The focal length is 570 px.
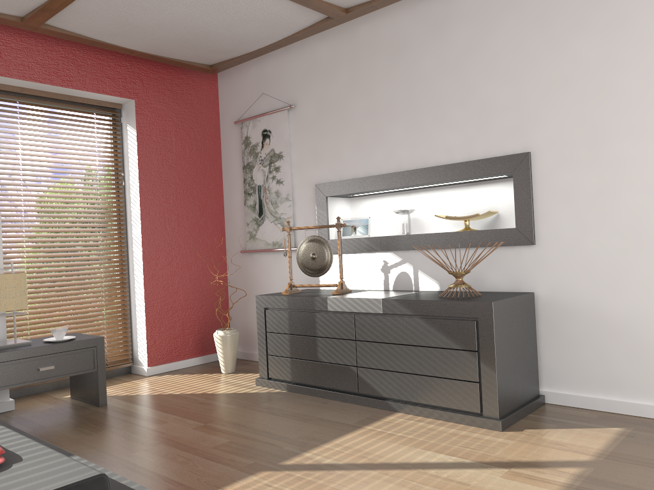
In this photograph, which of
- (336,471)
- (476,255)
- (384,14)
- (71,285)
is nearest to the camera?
(336,471)

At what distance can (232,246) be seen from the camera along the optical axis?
191 inches

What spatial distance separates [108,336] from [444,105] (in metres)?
2.94

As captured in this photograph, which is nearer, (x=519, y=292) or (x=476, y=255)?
(x=519, y=292)

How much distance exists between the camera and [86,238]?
4.18 metres

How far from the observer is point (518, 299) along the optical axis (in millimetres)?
2891

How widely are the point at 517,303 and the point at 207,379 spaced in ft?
7.49

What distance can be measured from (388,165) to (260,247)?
4.50 feet

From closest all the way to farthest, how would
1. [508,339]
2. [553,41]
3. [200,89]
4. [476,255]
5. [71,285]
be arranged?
1. [508,339]
2. [553,41]
3. [476,255]
4. [71,285]
5. [200,89]

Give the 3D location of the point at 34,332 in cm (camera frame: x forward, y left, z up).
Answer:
(388, 200, -60)

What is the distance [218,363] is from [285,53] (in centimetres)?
252

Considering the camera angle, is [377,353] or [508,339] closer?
[508,339]

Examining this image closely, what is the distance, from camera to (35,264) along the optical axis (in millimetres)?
3908

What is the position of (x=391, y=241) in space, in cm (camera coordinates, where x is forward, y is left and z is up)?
(371, -42, 2)

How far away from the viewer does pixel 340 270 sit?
144 inches

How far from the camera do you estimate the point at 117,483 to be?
1.79 meters

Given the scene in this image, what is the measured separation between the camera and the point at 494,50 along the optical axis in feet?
10.6

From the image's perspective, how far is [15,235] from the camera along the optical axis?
12.5 ft

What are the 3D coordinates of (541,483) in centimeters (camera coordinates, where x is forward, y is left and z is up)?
(207, -78, -87)

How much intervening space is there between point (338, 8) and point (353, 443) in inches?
99.8

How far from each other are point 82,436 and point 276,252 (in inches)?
79.5

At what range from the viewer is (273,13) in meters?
3.48

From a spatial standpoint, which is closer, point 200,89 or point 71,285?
point 71,285
